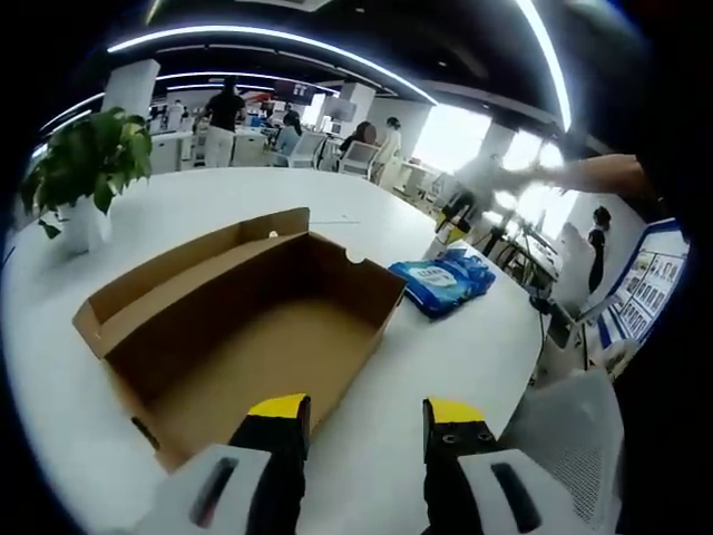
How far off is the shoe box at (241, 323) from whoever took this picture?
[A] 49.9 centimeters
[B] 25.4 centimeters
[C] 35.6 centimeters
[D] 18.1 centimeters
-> B
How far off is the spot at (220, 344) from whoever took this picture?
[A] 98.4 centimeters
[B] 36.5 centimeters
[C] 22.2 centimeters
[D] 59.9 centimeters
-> C
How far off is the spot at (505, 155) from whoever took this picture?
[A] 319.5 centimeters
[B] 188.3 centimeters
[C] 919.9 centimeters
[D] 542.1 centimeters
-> A
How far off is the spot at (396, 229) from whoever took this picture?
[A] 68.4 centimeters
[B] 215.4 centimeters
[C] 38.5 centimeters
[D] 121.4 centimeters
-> A
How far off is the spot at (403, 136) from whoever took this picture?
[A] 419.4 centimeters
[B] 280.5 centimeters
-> A
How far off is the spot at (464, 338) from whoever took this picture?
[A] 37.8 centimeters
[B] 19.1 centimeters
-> A
